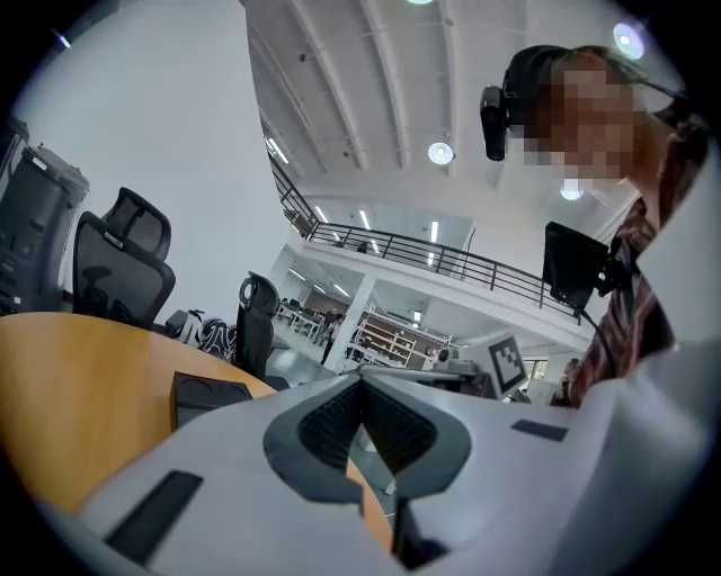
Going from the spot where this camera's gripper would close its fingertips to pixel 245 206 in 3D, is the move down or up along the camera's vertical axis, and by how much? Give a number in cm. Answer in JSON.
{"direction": "up", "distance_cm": 112.2}

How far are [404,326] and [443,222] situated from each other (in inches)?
132.55

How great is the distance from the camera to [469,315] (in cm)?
361.4

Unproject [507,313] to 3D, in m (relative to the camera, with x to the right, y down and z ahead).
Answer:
(3.304, 0.550, 3.060)

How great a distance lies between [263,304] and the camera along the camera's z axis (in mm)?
751

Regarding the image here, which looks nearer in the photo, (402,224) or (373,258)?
(373,258)

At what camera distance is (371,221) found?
5.921 meters

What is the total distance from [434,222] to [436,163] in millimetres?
1760

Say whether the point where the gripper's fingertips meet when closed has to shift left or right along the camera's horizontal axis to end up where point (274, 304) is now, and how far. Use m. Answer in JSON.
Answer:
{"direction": "left", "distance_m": 0.401}

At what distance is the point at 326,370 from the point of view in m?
3.804

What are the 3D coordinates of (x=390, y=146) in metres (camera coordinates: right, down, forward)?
(0.928, -4.222, 4.134)

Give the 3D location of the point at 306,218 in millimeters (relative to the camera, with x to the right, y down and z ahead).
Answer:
(-1607, -2167, 4914)

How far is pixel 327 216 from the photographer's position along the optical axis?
655.5 cm

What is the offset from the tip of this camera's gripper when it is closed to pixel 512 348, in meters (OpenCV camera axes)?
(0.161, 0.013, 0.035)

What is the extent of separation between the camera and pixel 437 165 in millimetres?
4061

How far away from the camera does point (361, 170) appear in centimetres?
503.6

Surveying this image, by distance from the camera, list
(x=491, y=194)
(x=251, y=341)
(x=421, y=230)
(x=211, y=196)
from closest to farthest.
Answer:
1. (x=251, y=341)
2. (x=211, y=196)
3. (x=491, y=194)
4. (x=421, y=230)

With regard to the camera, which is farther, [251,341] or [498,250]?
[498,250]

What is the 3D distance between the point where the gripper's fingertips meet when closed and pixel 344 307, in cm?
566.8

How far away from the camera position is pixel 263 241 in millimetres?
2287

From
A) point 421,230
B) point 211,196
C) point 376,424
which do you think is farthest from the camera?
point 421,230

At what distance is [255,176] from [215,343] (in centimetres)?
226.3

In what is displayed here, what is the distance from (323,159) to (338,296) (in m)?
4.862

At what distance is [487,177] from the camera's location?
354.2cm

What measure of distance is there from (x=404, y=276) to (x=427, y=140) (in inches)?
152.64

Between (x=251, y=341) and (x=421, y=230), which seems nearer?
(x=251, y=341)

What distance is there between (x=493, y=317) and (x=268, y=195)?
4.897 metres
